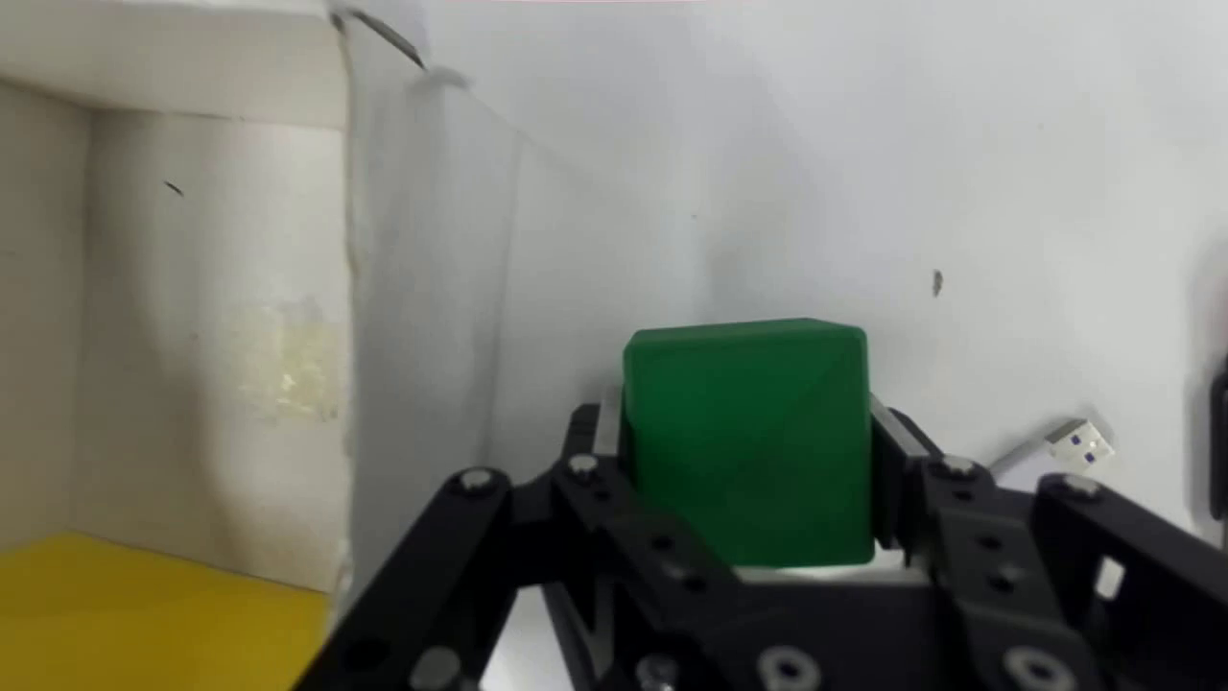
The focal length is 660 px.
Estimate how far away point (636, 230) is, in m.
0.216
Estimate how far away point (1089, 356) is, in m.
0.191
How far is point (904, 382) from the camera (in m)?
0.202
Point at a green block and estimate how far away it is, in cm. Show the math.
Position in the image: (743, 392)
Opposite edges: (636, 450), (869, 439)
Span in the image = √((869 - 636)² + (450 - 439)²) = 233 px
Real span ≈ 5.1 cm
Depth = focal length · real span / span in the image = 660 · 5.1 / 233 = 14.4 cm
